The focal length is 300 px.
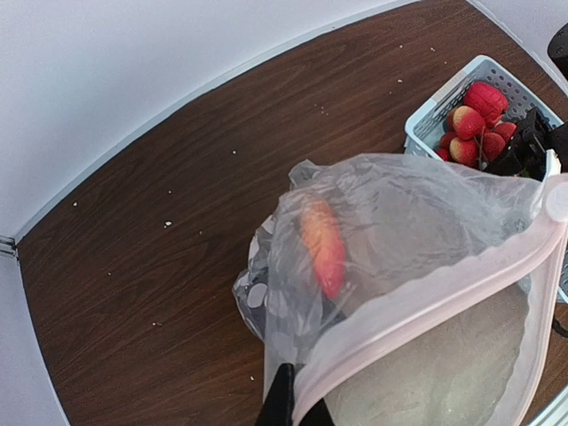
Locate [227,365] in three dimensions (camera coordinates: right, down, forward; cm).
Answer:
(-8.0, 17.9, 33.9)

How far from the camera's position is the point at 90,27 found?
0.266 meters

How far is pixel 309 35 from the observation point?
0.462m

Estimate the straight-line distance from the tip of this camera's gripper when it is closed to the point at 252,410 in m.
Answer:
0.295

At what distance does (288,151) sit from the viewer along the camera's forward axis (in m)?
0.402

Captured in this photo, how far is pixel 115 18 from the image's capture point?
0.912ft

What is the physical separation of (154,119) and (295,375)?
49.1 cm

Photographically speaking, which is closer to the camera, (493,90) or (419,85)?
(493,90)

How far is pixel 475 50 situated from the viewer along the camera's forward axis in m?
0.418

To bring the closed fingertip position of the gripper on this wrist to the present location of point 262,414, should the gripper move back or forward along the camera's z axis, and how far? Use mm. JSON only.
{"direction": "back", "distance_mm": 30}

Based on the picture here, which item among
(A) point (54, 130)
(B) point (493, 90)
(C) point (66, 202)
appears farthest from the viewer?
(C) point (66, 202)

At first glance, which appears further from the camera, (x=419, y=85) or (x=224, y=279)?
(x=419, y=85)

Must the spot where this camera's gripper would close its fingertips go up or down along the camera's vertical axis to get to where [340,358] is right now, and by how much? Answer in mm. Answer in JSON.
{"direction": "up", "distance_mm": 26}

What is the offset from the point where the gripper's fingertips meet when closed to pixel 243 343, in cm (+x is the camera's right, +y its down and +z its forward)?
(-6.0, 9.7, 25.1)

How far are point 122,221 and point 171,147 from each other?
0.138 meters

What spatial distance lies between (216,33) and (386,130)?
0.974ft

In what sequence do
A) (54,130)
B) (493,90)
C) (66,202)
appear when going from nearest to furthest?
(493,90), (54,130), (66,202)

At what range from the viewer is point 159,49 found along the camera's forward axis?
0.358 metres

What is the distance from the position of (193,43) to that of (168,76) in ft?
0.223

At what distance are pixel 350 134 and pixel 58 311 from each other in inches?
21.71

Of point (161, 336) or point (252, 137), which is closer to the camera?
point (161, 336)

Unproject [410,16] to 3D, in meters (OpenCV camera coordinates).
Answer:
(0.230, -0.397, 0.453)

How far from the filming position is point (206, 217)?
39.2cm

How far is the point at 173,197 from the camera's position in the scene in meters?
0.407

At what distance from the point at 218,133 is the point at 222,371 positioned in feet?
1.092

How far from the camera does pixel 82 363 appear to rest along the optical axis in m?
0.358

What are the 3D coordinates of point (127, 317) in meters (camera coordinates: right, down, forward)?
(-0.236, 0.137, 0.370)
